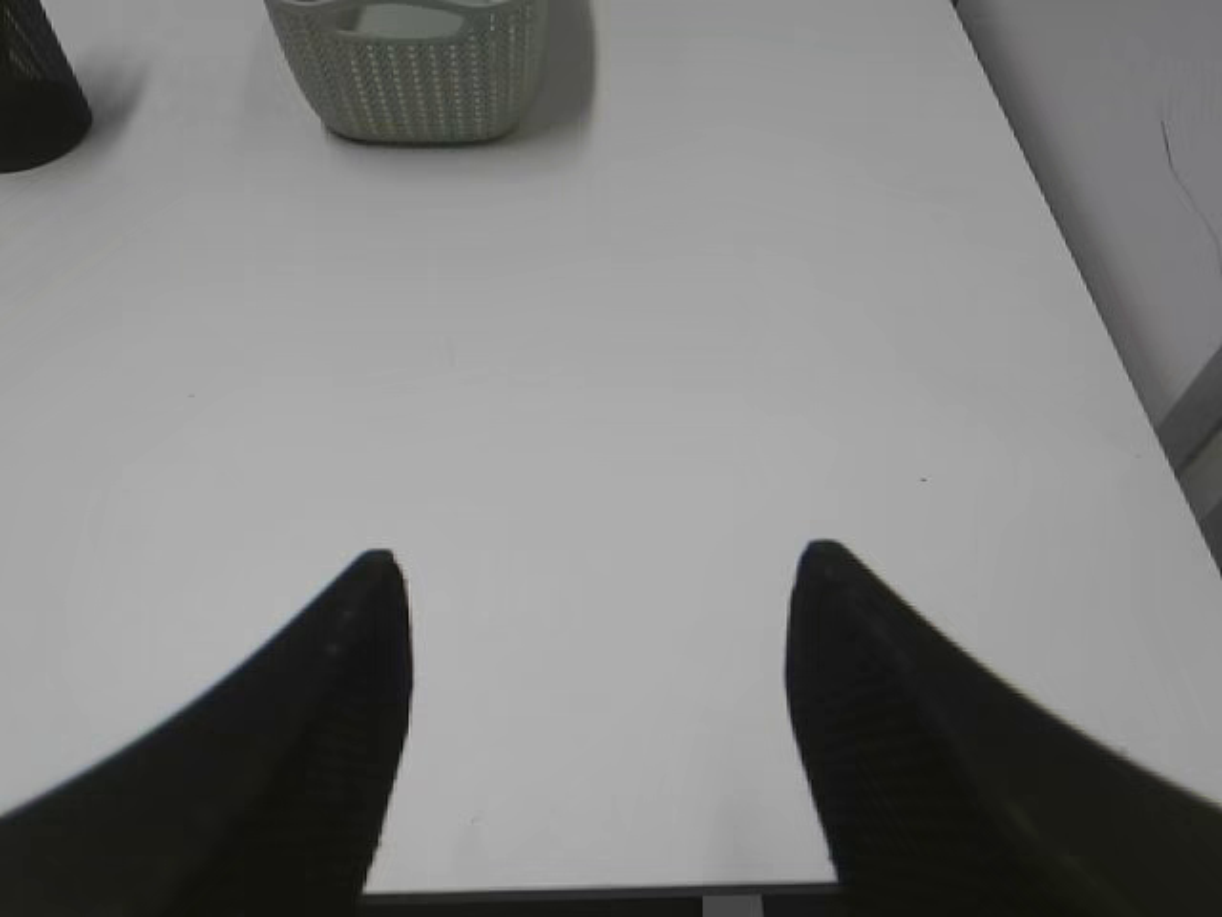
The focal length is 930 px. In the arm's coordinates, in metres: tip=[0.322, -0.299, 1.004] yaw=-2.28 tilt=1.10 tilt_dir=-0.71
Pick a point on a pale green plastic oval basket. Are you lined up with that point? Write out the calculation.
Pale green plastic oval basket: at (411, 86)
Spot straight below the gripper: below the picture
Offset right in the picture ≈ -0.096 m
Offset up in the picture ≈ 0.399 m
Picture right, in the arm's axes = (cos(yaw), sin(yaw)) = (cos(-2.28), sin(-2.28)) = (-0.651, -0.759)
Picture up, in the arm's axes = (-sin(yaw), cos(yaw)) = (0.759, -0.651)
Move = offset right × picture right + offset up × picture up = -0.096 × (-0.651, -0.759) + 0.399 × (0.759, -0.651) = (0.365, -0.187) m
New position = tip + move = (0.322, -0.299) + (0.365, -0.187) = (0.687, -0.486) m
Length of the move = √(0.365² + (-0.187)²) = 0.410 m
Lined up (within 0.02 m)? 0.410 ≥ 0.02, so no
